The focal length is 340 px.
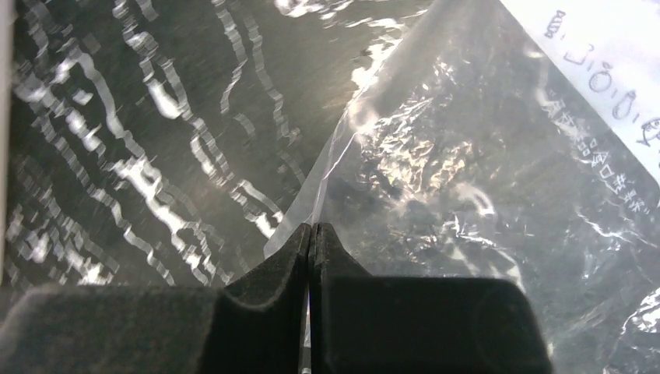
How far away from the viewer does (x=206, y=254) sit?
0.772ft

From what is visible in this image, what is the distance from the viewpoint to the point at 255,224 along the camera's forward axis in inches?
8.65

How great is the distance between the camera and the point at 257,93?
7.71 inches

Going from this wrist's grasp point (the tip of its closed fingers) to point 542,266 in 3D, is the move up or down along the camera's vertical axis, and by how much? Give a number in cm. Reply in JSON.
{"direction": "down", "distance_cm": 2.5}

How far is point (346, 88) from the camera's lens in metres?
0.184

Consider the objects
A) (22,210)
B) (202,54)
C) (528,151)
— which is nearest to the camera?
(528,151)

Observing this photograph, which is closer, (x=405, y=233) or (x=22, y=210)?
(x=405, y=233)

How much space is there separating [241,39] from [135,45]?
0.233ft

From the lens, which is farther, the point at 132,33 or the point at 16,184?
the point at 16,184

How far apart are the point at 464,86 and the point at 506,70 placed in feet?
0.067

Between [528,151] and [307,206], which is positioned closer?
[528,151]

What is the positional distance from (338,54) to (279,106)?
0.044 m

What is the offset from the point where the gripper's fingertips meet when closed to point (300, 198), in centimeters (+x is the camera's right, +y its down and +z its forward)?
(-1.0, -1.2, 5.8)

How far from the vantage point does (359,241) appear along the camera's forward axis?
20.6 centimetres

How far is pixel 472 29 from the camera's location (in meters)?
0.162

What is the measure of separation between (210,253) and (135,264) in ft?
0.221

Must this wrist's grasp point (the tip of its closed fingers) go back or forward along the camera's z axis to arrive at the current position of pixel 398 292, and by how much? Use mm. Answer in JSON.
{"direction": "back", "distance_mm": 116}

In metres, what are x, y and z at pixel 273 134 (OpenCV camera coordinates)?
(-0.034, -0.033, 0.200)

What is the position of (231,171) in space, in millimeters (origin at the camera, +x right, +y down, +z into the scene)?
(-62, -12, 213)

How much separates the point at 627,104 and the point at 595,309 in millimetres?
110

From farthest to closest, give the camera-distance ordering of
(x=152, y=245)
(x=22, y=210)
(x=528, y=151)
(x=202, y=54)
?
(x=22, y=210), (x=152, y=245), (x=202, y=54), (x=528, y=151)

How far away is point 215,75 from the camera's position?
199 mm

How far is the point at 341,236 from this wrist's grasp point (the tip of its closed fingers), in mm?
61

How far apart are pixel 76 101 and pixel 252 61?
132mm

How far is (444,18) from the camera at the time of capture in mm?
164

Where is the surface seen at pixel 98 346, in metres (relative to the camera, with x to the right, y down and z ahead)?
(-0.021, 0.014, 0.030)

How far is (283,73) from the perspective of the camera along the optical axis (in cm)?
18.9
